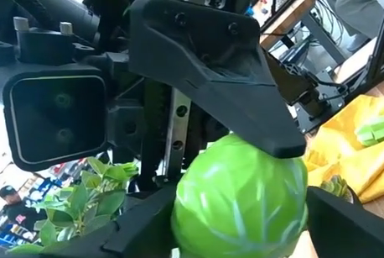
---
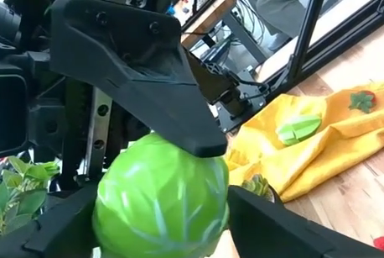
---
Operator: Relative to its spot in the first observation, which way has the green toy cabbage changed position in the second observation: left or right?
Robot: left
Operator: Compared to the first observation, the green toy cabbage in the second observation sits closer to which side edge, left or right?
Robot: left
